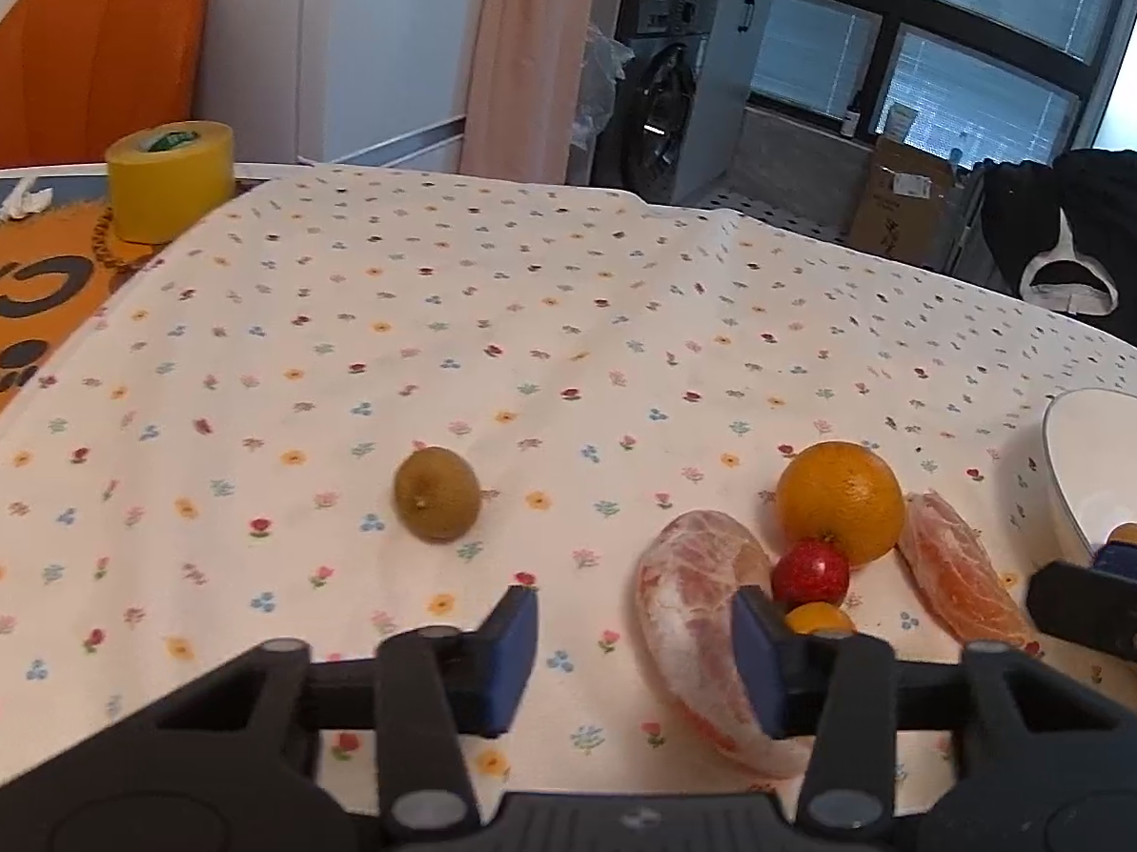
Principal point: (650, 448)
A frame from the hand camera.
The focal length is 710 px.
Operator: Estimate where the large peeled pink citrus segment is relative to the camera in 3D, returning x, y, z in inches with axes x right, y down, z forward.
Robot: 0.7, 1.9, 7.2
